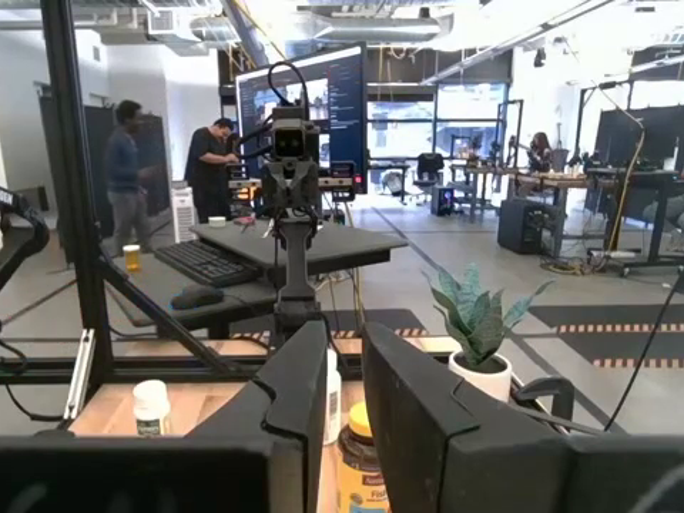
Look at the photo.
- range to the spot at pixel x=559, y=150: 5.244 m
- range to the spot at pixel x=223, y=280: 1.130 m
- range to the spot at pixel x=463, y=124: 5.671 m
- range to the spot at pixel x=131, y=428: 0.679 m
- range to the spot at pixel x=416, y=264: 4.633 m
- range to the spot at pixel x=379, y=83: 5.505 m
